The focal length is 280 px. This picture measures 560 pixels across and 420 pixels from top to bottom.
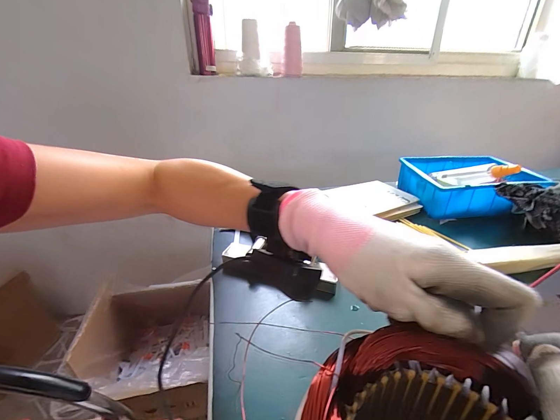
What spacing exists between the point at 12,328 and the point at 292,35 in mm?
1331

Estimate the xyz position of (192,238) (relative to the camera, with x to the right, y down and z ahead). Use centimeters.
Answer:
(-33.9, 11.1, 109.3)

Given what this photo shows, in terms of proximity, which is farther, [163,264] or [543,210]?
[163,264]

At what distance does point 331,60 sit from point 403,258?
3.499ft

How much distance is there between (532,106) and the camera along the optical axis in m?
1.182

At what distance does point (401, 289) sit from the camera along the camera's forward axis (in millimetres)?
154

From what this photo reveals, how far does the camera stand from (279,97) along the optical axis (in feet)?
3.292

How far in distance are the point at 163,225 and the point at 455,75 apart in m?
1.358

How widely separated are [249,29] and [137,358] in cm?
109.1

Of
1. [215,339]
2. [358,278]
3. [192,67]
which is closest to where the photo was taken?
[358,278]

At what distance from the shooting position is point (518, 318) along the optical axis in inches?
5.39

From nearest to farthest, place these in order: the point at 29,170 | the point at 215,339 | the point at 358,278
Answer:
the point at 358,278, the point at 29,170, the point at 215,339

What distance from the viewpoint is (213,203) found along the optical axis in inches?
10.54

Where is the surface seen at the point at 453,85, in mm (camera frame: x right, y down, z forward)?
(755, -540, 1148)

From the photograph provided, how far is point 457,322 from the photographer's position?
0.154 m

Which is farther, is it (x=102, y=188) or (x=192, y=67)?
(x=192, y=67)

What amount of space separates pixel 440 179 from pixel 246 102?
0.686 m

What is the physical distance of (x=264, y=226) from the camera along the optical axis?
0.229 meters

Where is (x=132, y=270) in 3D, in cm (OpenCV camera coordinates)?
(-58.3, 23.8, 112.7)

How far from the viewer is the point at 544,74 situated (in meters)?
1.133

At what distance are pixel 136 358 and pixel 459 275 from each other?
1.057 meters

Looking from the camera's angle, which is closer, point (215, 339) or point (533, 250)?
point (215, 339)

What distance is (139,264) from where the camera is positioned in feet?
3.701
